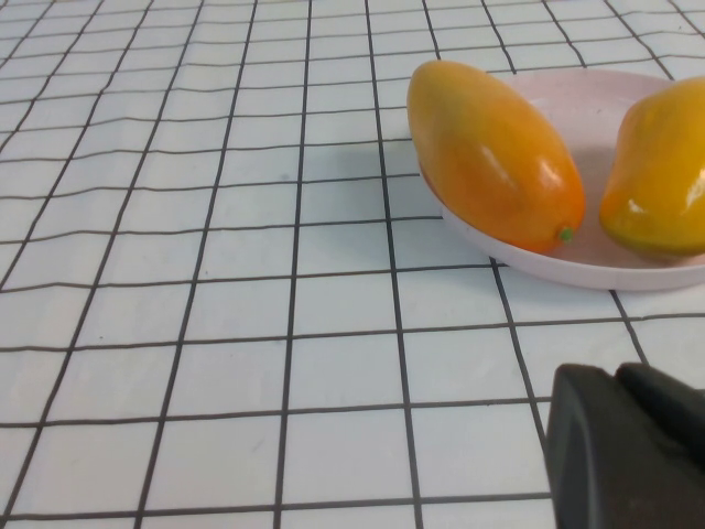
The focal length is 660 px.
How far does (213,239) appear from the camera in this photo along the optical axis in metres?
0.342

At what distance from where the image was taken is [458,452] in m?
0.241

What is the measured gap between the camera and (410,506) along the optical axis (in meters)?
0.228

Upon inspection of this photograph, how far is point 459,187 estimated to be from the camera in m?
0.298

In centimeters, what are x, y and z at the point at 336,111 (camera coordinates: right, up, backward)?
(-0.8, 10.4, -42.8)

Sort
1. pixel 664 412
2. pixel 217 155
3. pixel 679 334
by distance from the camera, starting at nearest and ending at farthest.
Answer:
pixel 664 412
pixel 679 334
pixel 217 155

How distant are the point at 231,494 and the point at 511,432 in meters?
0.103

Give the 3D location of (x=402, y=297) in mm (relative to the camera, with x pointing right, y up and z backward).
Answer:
(25, -11, -301)

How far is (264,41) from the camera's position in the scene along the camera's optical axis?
1.688ft

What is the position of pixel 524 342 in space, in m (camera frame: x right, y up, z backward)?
(0.073, -0.028, -0.276)

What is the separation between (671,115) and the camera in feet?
0.946

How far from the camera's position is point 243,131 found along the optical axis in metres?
0.419

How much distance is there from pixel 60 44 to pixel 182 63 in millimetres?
123

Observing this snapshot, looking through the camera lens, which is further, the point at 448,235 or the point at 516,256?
the point at 448,235

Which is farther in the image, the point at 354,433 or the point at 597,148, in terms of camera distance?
the point at 597,148

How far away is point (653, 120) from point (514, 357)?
0.122 metres

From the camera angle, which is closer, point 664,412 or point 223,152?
point 664,412

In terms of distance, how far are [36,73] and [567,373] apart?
1.671 feet

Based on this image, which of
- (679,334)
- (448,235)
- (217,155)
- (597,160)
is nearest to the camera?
(679,334)

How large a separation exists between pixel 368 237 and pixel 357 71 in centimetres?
18.2

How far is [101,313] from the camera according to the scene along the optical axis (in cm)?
30.9

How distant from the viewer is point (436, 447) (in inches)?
9.57

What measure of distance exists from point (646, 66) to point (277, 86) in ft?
0.796
